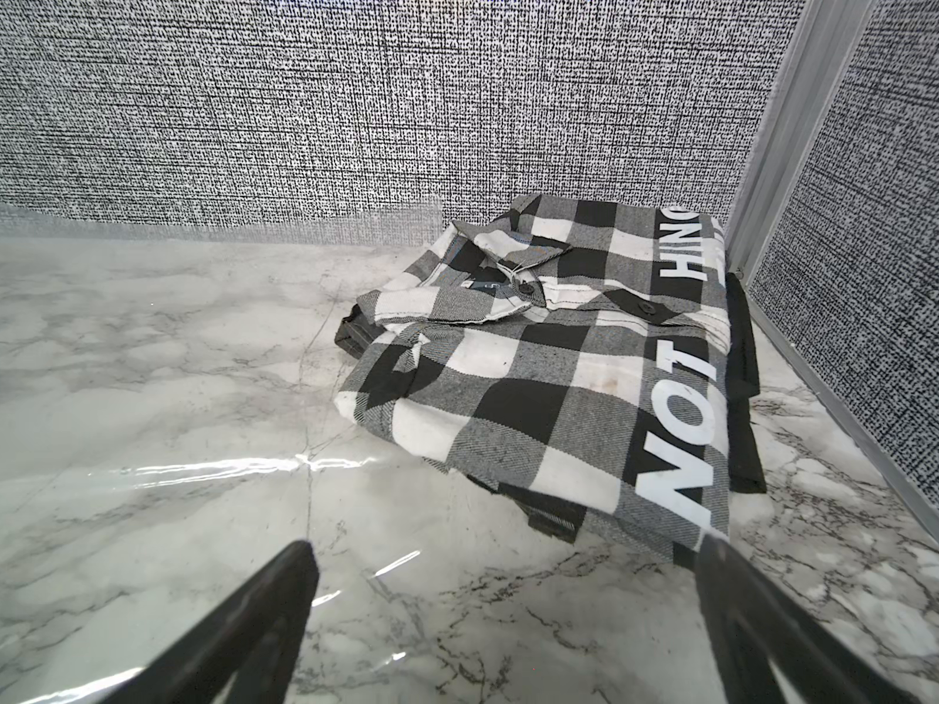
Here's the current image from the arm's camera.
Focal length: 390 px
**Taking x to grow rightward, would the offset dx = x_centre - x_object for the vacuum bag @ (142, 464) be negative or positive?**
positive

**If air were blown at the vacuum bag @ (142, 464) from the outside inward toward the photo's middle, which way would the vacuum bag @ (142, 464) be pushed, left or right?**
right

